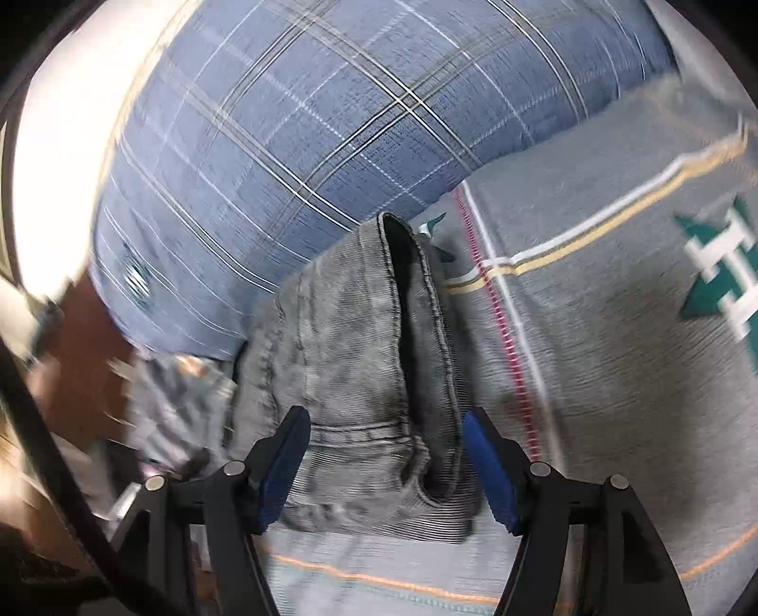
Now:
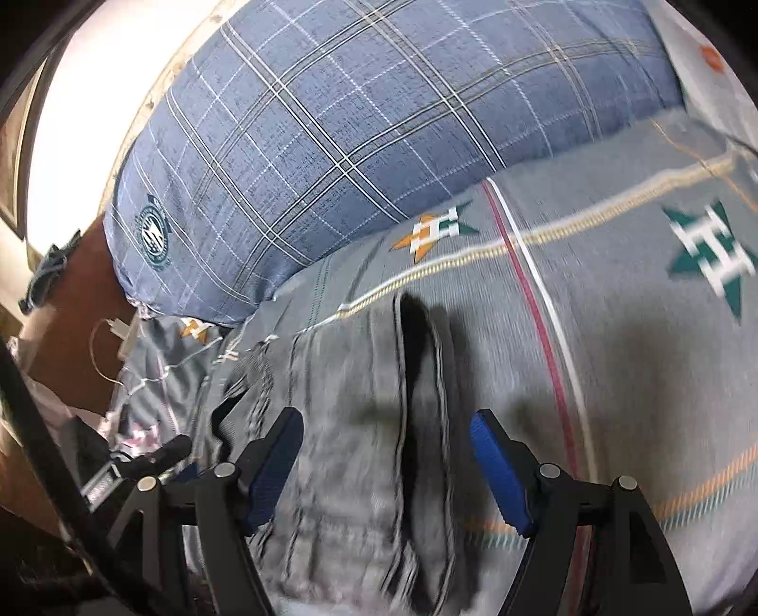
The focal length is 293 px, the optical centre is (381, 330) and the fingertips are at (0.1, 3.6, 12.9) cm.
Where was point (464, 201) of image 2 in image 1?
[437, 215]
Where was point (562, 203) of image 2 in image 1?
[546, 215]
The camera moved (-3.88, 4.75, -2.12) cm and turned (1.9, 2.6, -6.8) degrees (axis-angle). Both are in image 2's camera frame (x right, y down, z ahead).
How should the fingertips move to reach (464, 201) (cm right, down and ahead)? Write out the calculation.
In image 1: (437, 215)
Lens distortion: too large to triangulate
Estimated depth ≈ 28.7 cm
Right of the camera ≈ 8.9 cm
Down from the camera ≈ -14.1 cm
From the fingertips = (right, down, depth) - fingertips = (8.9, -14.1, 28.7) - (0.1, 3.6, 12.9) = (8.8, -17.7, 15.8) cm
If I closed now, would that point be between the fingertips? no
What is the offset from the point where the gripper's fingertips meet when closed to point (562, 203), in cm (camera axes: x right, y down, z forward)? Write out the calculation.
In image 1: (546, 215)
Lens distortion: too large to triangulate
Estimated depth ≈ 19.9 cm
Right of the camera ≈ 15.5 cm
Down from the camera ≈ -10.9 cm
From the fingertips = (right, down, depth) - fingertips = (15.5, -10.9, 19.9) - (0.1, 3.6, 12.9) = (15.4, -14.5, 7.0) cm
If I closed now, would that point be between the fingertips? no
